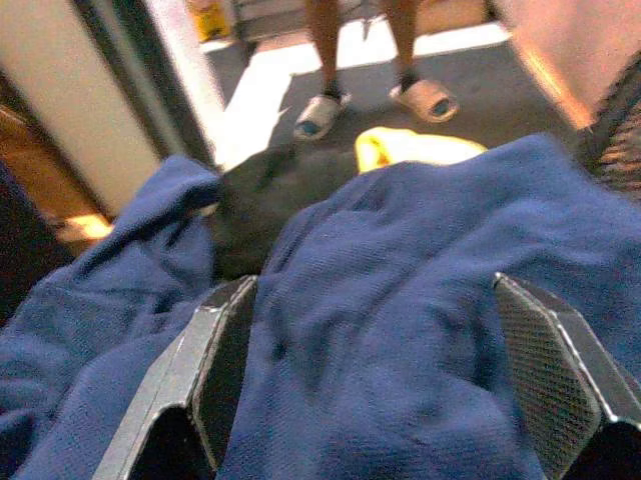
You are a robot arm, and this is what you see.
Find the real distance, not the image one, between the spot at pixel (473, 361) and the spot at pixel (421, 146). It comes to 12.7 cm.
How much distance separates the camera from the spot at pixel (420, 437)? About 9.7 cm from the camera.
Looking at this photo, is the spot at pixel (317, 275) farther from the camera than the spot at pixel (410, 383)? yes
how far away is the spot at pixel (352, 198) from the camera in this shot It's roughly 18.4 cm from the lens.
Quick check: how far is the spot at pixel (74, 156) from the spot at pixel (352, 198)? Close to 96.6 cm.
